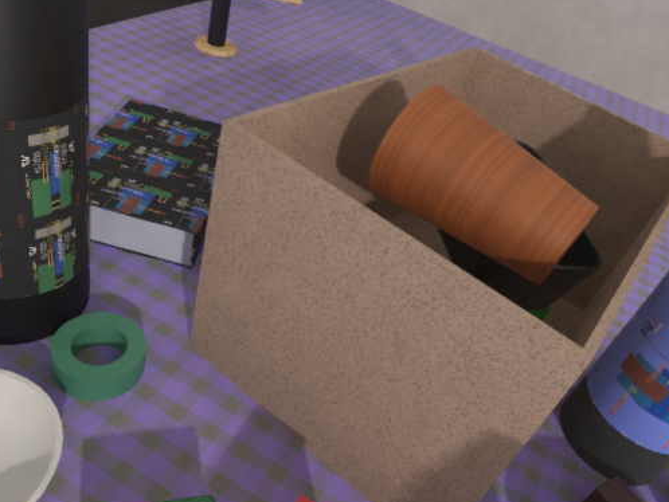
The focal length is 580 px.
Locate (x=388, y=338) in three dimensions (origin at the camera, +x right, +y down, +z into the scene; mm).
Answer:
(26, 42, 280)

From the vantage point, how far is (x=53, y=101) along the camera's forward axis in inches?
11.04

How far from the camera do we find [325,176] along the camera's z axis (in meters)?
0.406

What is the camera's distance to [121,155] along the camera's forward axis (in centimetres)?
48.2

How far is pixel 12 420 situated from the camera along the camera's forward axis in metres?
0.314

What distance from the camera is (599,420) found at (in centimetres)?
38.7

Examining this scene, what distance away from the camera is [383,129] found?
0.439 meters

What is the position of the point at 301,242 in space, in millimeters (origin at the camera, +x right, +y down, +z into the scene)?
(-16, -4, 291)

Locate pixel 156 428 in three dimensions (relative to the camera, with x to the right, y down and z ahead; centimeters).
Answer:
(-10.4, 10.4, 34.2)

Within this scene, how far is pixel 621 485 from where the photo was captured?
1.199ft

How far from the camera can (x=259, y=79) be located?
749 millimetres

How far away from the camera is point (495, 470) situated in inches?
10.68

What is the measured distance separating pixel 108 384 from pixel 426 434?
184 mm
